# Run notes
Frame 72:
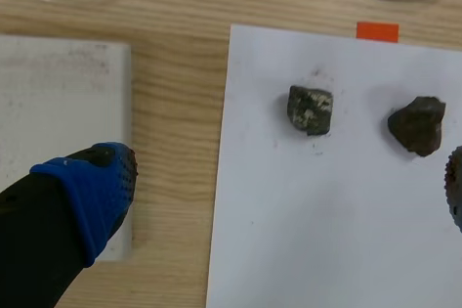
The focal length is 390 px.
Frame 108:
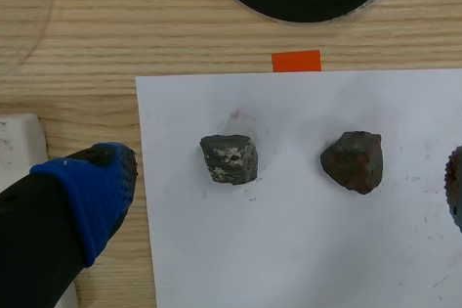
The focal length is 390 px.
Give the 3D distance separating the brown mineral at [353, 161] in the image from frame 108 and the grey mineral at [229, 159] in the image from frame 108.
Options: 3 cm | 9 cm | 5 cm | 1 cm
5 cm

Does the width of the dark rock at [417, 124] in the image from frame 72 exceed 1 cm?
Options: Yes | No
Yes

